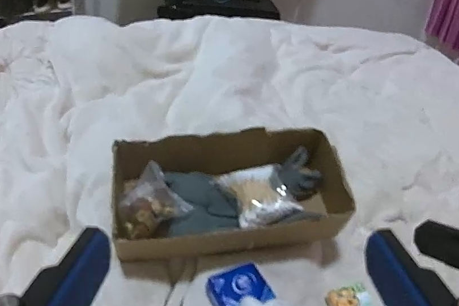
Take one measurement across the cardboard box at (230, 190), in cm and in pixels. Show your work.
True span ≈ 13.9 cm
Edge pixels: (225, 133), (237, 251)
Apparent span = √((237 - 225)² + (251 - 133)²) = 119 px
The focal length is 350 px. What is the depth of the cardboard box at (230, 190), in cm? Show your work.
Depth = focal length × true span / apparent span = 350 × 13.9 / 119 = 40.9 cm
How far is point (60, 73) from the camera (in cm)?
63.7
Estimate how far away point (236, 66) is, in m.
0.670
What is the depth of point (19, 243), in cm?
36.6
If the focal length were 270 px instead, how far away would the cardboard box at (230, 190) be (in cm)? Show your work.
Depth = focal length × true span / apparent span = 270 × 13.9 / 119 = 31.5 cm
